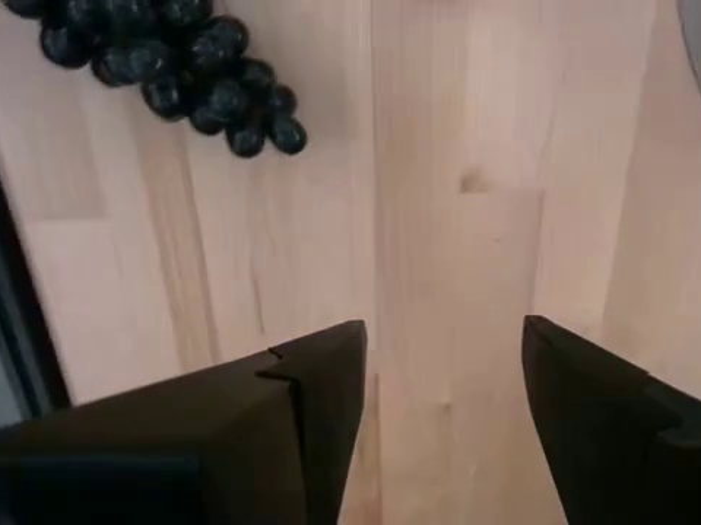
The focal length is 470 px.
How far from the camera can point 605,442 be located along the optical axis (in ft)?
0.223

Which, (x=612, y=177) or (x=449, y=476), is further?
(x=449, y=476)

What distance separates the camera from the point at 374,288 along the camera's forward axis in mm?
266

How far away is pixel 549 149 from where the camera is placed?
0.237 meters

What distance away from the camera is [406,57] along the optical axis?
0.723 feet

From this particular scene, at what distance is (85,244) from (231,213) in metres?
0.077

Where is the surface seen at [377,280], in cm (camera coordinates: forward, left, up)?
(26.5, -1.6, -1.0)

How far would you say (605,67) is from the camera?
0.220m

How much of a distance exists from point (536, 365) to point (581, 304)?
0.682 feet

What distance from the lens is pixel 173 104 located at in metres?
0.195

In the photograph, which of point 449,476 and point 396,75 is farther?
point 449,476

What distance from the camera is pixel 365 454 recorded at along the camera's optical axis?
310mm

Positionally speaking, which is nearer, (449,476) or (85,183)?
(85,183)

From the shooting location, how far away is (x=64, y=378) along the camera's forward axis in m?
0.287

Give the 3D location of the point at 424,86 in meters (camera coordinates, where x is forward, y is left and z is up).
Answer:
(0.226, -0.036, 0.085)

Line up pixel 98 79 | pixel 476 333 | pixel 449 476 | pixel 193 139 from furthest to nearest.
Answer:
1. pixel 449 476
2. pixel 476 333
3. pixel 193 139
4. pixel 98 79

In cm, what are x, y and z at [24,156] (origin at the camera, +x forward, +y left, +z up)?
(24.1, 15.5, 5.1)

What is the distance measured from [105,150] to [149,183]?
2.4cm

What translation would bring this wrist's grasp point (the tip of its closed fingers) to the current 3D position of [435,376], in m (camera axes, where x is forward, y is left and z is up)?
(0.182, -0.032, -0.053)

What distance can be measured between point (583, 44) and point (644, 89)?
41mm

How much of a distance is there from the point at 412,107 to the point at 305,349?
0.173 m

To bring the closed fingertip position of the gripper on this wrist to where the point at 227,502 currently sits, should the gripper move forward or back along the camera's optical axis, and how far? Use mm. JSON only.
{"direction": "back", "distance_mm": 63}

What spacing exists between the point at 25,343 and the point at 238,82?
0.193 meters

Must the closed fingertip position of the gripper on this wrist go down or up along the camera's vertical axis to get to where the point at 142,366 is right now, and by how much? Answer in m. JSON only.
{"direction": "down", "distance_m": 0.042}

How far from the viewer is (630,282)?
0.266m

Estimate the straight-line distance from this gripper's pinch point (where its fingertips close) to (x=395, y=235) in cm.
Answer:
15.1

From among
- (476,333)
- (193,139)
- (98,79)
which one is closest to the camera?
(98,79)
